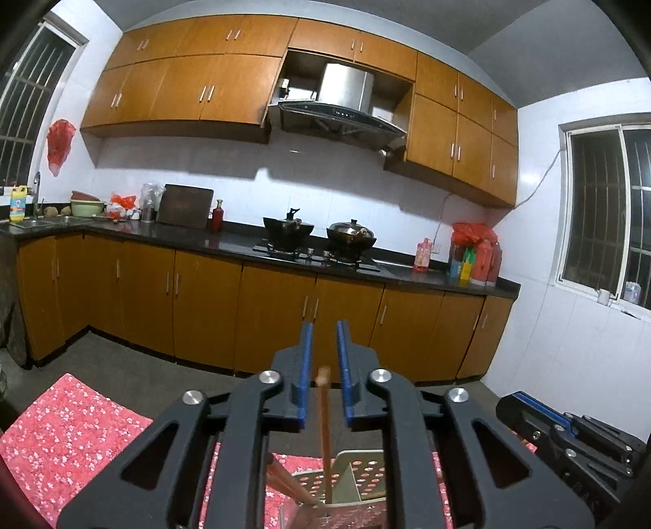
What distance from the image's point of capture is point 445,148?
1475 millimetres

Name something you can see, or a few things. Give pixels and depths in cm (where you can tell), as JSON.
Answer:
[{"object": "chopstick", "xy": [324, 411]}, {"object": "holder", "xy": [358, 467], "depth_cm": 20.3}]

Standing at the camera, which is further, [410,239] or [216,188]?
[410,239]

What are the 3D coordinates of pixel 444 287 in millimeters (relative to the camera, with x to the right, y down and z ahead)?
(742, 141, 1425)

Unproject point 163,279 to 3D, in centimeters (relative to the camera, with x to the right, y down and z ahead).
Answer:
(-88.3, 8.5, 117.0)

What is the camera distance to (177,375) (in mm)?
1183

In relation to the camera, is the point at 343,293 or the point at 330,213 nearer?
the point at 343,293

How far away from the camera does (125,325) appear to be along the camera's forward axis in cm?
117.8

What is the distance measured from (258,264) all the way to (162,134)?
1414 millimetres

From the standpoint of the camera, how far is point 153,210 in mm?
1551

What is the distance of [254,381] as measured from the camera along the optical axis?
0.075 meters

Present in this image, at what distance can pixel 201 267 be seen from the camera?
1.192 metres

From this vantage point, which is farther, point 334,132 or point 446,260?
point 446,260

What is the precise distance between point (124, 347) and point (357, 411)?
1.826 metres

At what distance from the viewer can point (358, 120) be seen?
130.0cm

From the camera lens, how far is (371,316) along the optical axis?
138.1cm

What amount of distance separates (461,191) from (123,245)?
241.1 centimetres

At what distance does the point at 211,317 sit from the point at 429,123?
6.051ft
